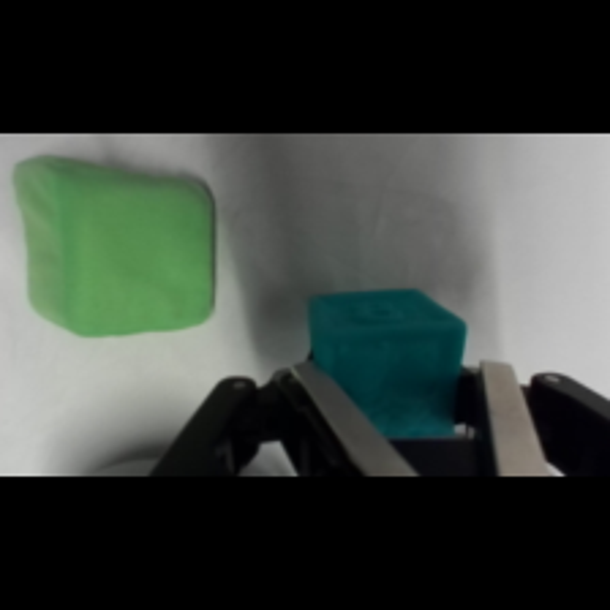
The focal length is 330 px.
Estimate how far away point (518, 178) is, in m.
0.172
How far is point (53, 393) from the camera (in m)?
0.199
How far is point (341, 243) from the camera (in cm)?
17.9
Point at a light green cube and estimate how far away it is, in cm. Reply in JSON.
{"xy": [121, 246], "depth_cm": 14.2}
